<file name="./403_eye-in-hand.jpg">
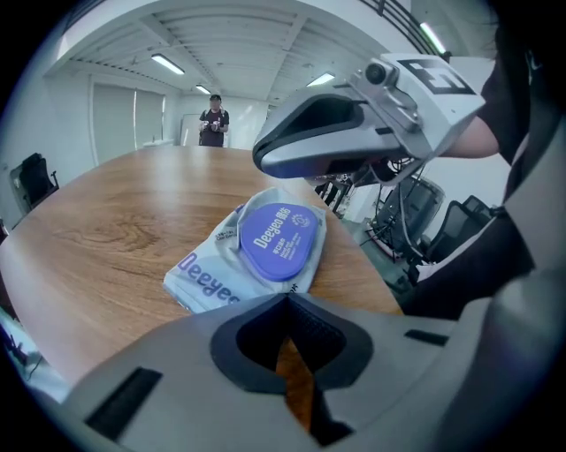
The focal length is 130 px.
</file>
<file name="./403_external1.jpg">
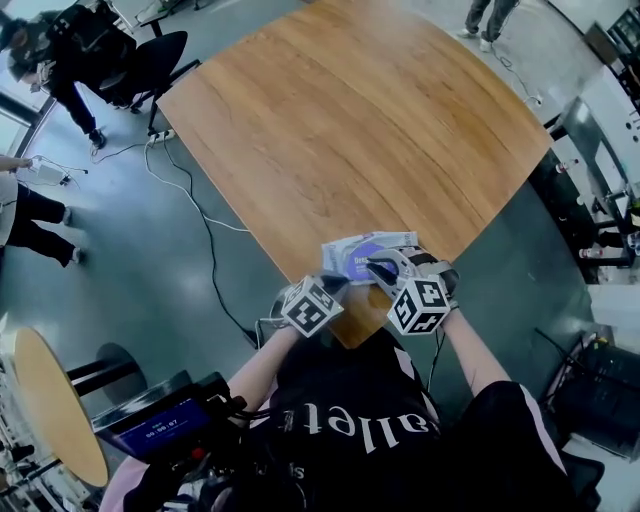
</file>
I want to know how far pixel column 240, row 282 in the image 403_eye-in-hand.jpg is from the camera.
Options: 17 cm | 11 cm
11 cm

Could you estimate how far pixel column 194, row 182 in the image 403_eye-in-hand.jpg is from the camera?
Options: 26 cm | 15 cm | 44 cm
26 cm

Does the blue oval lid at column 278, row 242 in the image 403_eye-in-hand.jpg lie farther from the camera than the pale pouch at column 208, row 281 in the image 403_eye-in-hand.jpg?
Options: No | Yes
Yes

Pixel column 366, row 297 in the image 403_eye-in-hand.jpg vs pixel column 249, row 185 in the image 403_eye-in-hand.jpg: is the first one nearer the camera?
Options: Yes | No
Yes

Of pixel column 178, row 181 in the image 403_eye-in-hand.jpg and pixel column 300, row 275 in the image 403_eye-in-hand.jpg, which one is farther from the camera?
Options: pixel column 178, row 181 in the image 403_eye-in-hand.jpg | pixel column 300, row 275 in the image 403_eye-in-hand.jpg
pixel column 178, row 181 in the image 403_eye-in-hand.jpg

